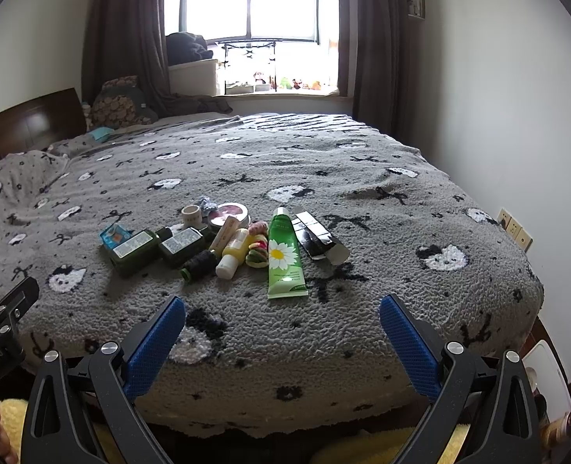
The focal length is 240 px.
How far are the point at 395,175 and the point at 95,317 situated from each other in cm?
66.5

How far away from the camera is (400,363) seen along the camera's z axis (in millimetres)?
207

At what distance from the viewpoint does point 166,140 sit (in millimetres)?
914

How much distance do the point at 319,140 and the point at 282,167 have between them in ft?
0.890

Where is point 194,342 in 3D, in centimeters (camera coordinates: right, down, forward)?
(-9.4, 11.5, 22.0)

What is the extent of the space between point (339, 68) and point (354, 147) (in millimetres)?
1262

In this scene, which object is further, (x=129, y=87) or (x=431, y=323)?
(x=129, y=87)

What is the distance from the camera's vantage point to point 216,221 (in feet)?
1.177

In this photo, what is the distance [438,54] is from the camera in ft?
3.472

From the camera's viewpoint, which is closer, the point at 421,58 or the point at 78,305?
the point at 78,305

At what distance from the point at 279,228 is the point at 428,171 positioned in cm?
53.3

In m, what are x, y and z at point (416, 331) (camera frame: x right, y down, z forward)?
(0.053, 0.040, 0.080)

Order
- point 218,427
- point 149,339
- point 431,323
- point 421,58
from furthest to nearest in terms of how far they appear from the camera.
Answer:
point 421,58
point 218,427
point 431,323
point 149,339

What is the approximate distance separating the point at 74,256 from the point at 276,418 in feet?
1.395

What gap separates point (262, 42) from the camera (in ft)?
5.068

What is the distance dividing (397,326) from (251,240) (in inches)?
9.85

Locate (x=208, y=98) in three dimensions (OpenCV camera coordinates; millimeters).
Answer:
(-561, -979, 1505)

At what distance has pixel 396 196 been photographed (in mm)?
480

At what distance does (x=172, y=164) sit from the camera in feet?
2.139

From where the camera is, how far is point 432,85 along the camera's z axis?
123.4cm

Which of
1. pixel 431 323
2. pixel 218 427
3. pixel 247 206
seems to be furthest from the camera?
pixel 247 206

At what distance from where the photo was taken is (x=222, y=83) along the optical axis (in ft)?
5.316

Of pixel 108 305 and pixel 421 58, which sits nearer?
pixel 108 305
